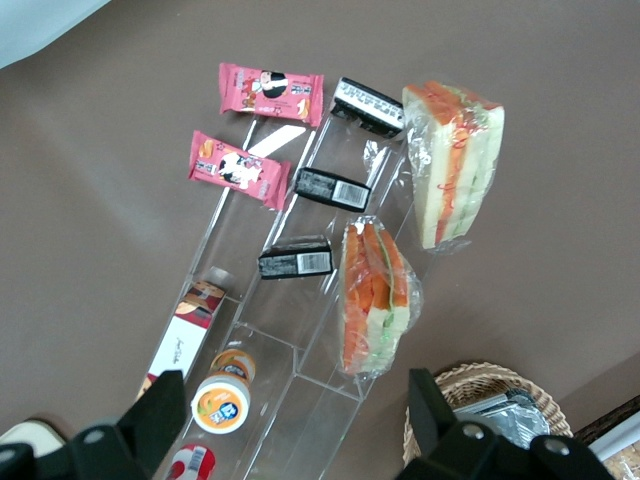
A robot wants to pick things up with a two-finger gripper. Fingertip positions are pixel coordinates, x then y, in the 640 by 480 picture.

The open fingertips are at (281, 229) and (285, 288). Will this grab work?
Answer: Yes

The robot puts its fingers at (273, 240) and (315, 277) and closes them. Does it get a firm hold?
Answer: No

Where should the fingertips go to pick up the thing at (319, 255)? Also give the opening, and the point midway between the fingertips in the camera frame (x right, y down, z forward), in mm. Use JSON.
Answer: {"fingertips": [[294, 235], [298, 281]], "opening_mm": 51, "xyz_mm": [-30, 20, 414]}

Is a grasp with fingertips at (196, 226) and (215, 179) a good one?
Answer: No

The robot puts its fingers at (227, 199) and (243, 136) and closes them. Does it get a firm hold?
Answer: Yes

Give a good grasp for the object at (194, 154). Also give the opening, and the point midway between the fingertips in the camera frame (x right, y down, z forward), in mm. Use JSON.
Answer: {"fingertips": [[233, 196], [249, 143]], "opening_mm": 68, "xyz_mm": [-102, -86, 475]}

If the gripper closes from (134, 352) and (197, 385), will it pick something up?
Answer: No

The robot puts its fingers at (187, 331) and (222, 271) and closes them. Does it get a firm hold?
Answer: No

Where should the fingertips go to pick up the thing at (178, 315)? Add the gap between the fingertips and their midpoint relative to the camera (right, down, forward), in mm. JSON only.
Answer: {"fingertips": [[163, 323], [215, 343]], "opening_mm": 66, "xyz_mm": [-159, 110, 454]}

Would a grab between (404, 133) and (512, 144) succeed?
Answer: Yes

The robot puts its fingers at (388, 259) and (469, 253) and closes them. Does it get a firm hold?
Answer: No

